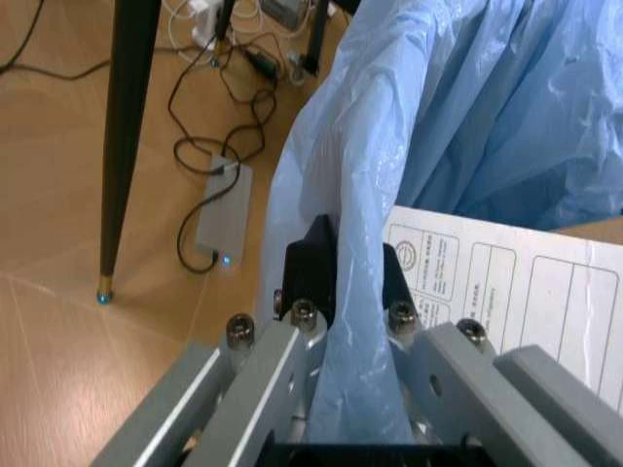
Depth of the point at column 139, row 286 from the viewer?
It's about 79.9 cm away.
the camera and the point at column 38, row 59 more than 50 cm apart?
yep
depth from camera for the point at column 78, row 267
That's 75.9 cm.
Give the depth of the point at column 407, row 72 relative to the camera.
The point at column 407, row 72 sits about 12.0 cm away.
